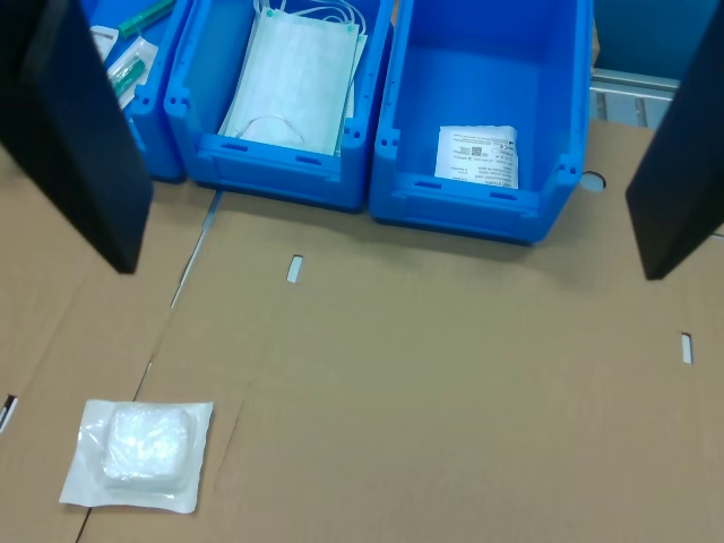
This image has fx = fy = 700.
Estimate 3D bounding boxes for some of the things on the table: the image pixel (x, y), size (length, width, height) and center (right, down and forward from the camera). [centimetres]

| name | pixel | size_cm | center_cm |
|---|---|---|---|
| white gauze package | [151, 455] | [8.4, 6.9, 2.8] | [-14.6, 11.6, 46.0] |

